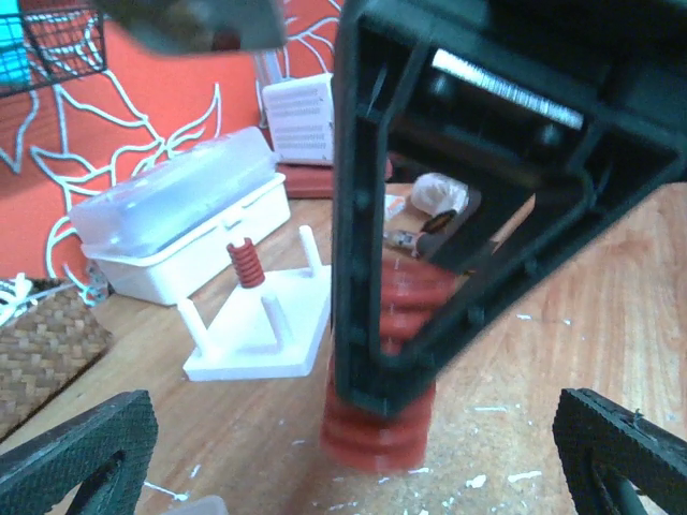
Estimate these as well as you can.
depth of the small red spring
Tell me briefly.

The estimated depth of the small red spring from the camera is 46.5 cm.

Judging by the image, how wide do you think the small red spring is? Tell me briefly.

The real-world width of the small red spring is close to 3.0 cm.

Tell me the actual length of the small red spring. Tell me briefly.

Taking its longest dimension, the small red spring measures about 5.1 cm.

